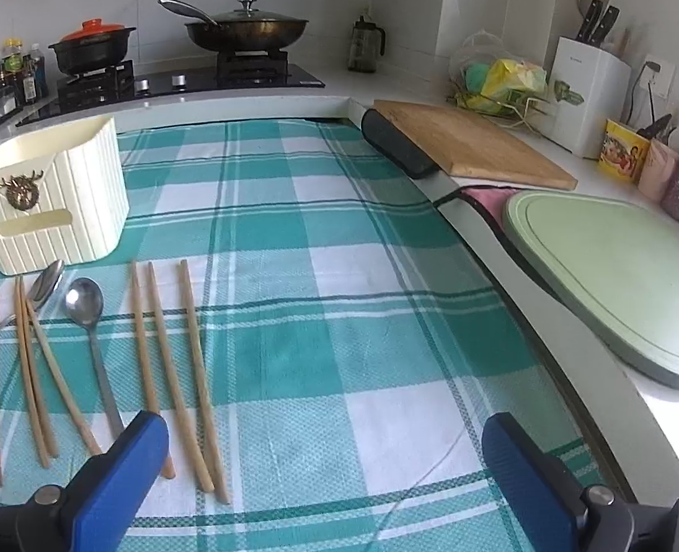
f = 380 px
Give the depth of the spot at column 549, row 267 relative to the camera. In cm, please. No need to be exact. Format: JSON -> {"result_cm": 27}
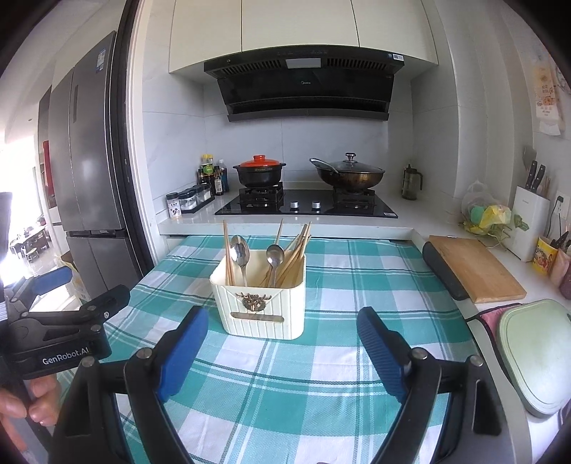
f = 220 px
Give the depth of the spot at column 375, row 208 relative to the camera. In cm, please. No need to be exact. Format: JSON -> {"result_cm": 87}
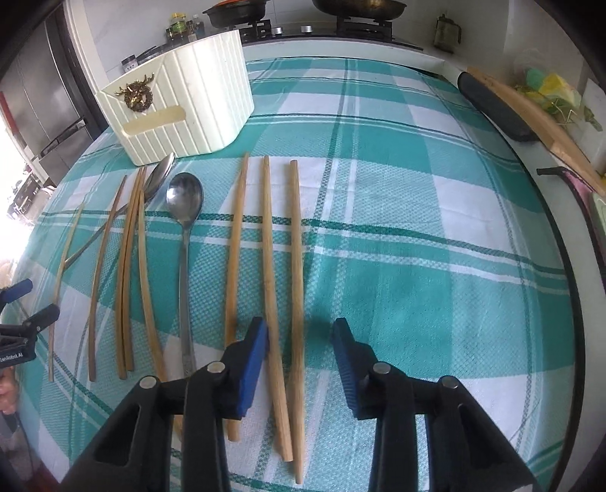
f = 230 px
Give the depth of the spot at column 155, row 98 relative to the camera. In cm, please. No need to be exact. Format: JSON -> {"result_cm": 15}
